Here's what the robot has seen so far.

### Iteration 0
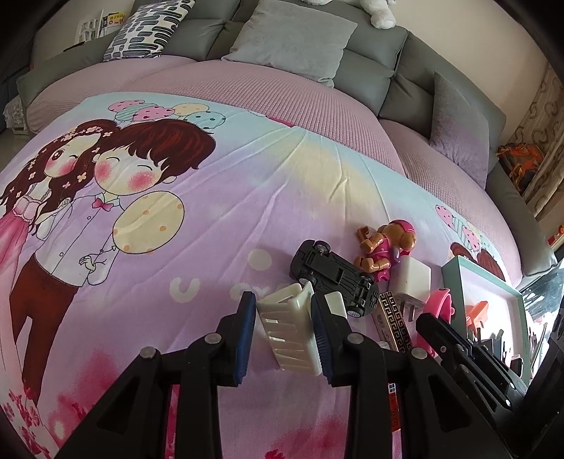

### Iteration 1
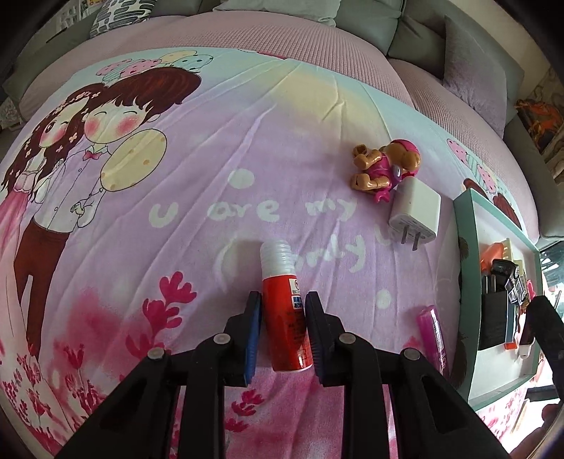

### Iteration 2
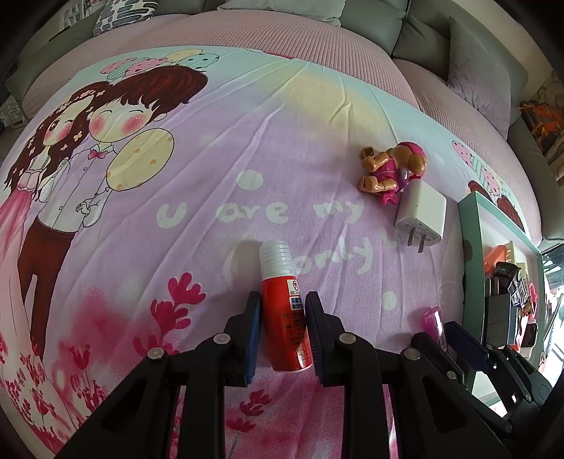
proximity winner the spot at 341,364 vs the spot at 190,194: The spot at 341,364.
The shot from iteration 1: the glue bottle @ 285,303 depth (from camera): 10.9 cm.
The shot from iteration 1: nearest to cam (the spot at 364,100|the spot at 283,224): The spot at 283,224.
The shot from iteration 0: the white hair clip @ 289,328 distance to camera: 10.9 cm.
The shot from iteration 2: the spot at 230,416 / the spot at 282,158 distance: 18.3 cm.
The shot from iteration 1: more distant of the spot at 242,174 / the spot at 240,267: The spot at 242,174.
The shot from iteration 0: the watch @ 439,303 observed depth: 14.0 cm.
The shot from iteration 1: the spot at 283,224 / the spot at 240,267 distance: 4.1 cm.
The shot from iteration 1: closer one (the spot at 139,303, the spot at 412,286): The spot at 139,303.
